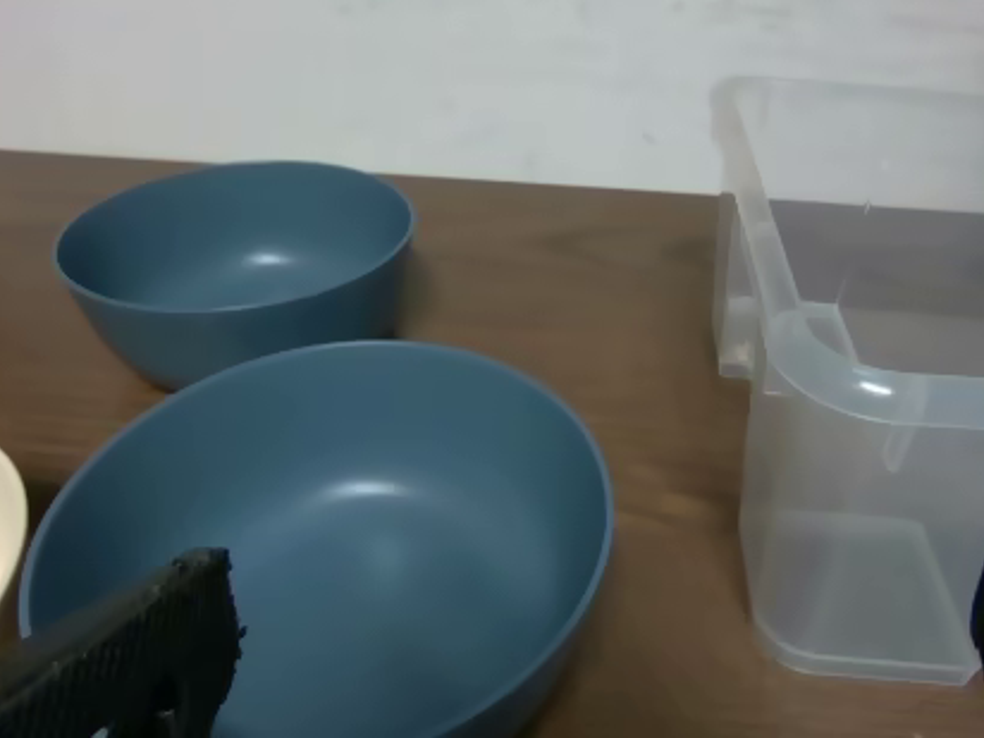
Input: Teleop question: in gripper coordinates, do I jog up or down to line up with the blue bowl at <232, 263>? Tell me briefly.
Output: Move down.
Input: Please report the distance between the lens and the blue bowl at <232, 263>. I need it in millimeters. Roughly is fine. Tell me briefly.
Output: About 461 mm from the camera.
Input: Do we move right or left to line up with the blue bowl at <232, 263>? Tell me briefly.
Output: Left, judging by the image.
